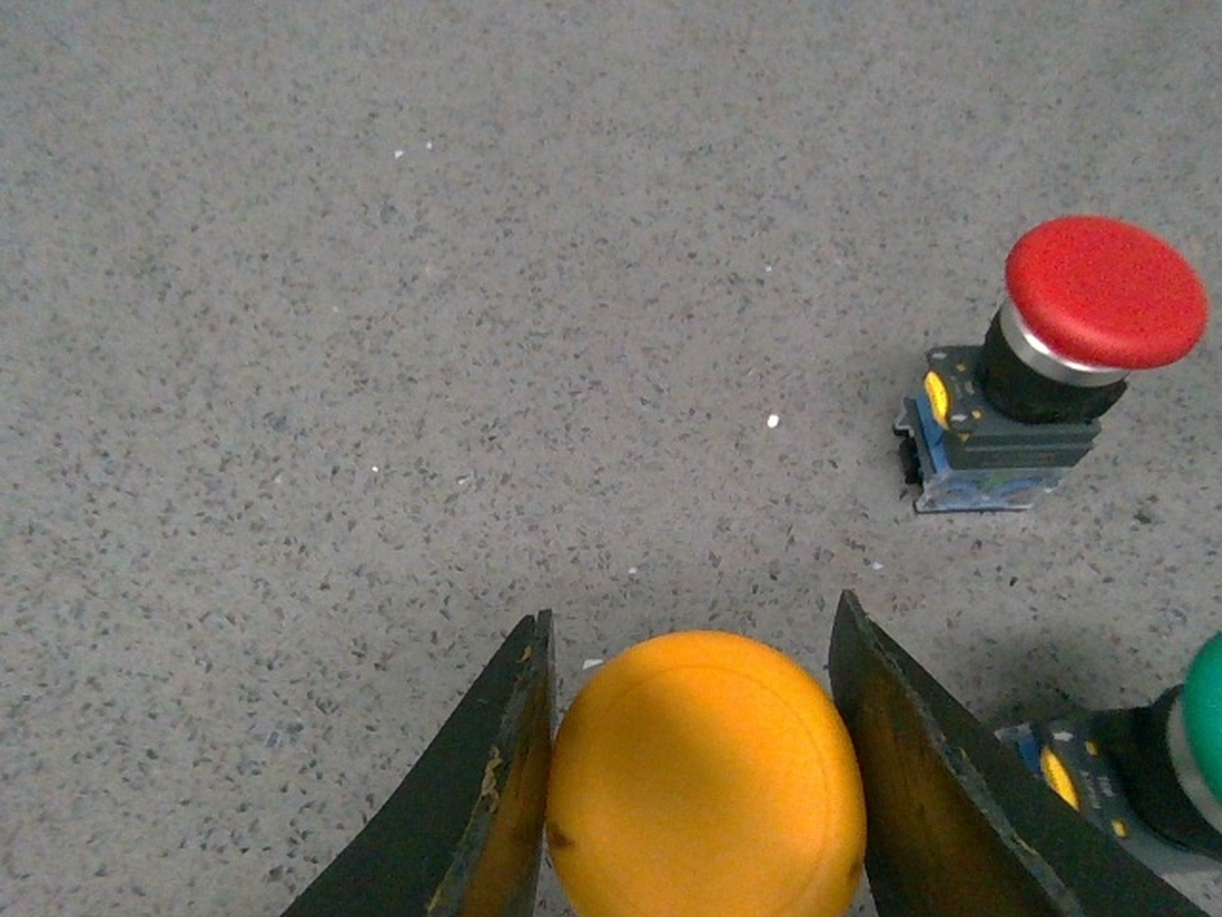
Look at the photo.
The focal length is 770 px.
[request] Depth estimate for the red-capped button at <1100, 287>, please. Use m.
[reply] 0.151 m
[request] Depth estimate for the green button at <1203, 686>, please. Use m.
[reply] 0.114 m
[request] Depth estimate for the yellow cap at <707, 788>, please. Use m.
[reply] 0.081 m
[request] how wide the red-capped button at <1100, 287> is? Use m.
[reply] 0.037 m
